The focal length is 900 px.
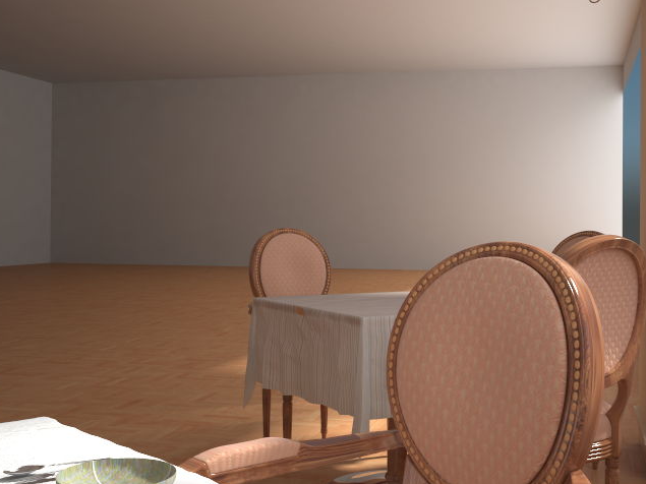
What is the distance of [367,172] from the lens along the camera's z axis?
1836 centimetres

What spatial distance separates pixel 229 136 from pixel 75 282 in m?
6.10

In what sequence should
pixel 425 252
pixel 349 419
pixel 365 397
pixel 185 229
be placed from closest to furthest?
pixel 365 397 → pixel 349 419 → pixel 425 252 → pixel 185 229

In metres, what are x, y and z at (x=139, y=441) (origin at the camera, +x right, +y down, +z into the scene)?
(-0.79, 0.86, 3.97)

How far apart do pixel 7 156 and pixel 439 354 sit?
18.7m

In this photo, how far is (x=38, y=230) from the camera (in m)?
19.9

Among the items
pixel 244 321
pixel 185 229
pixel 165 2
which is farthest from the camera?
pixel 185 229

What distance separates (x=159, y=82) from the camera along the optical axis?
19575 mm

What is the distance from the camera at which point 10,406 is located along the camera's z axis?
4732mm

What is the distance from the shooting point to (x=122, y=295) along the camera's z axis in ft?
38.2

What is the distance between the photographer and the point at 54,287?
42.7ft

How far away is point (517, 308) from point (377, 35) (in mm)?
13695

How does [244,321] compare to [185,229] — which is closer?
[244,321]

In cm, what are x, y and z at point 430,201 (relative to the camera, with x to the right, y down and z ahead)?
(217, -81, 1801)

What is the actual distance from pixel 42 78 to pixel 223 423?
55.4 feet

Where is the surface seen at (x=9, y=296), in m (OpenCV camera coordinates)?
(-3.89, 0.67, 11.43)

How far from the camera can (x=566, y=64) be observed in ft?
55.7

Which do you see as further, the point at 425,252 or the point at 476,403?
the point at 425,252

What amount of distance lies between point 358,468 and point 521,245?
2348mm

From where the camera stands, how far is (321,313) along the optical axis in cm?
288

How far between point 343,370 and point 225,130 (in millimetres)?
16784

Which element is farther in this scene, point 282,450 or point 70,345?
point 70,345

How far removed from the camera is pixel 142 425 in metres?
4.28
